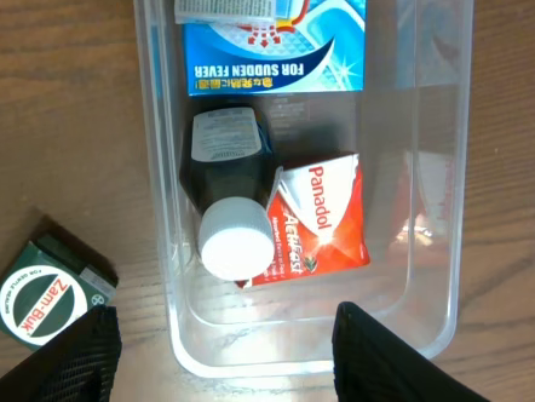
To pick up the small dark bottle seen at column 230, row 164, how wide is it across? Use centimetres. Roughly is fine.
Approximately 4 centimetres.
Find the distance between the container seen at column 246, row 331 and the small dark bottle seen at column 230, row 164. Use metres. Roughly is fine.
Approximately 0.16 metres.
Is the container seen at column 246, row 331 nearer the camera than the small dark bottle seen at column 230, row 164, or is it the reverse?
The small dark bottle.
